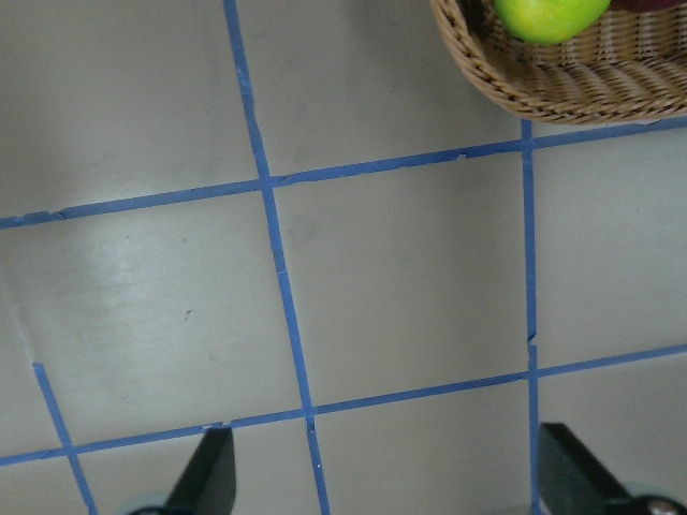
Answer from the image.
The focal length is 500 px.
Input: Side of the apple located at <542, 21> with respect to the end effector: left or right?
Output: Compared with the jaws, the apple located at <542, 21> is off to the right.
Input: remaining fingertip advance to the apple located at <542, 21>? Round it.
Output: The approach-axis offset between the TCP and the apple located at <542, 21> is 8in.
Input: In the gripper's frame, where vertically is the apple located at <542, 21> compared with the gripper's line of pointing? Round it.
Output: The TCP, moving up or down in the tool frame to center on the apple located at <542, 21>, needs to go 8in up.
